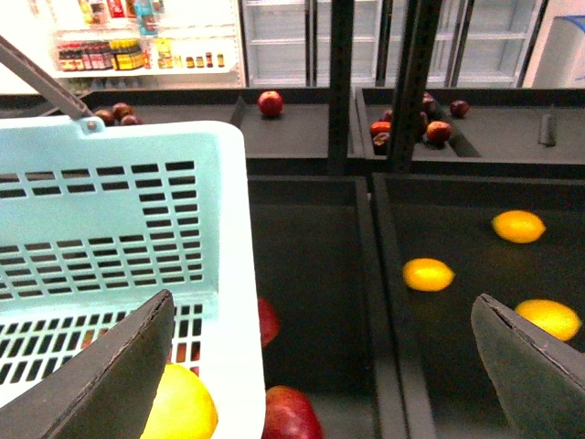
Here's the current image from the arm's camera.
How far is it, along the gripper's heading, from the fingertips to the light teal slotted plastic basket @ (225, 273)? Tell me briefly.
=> About 4 in along the axis.
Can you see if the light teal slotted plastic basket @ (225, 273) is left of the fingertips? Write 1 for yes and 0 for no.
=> 1
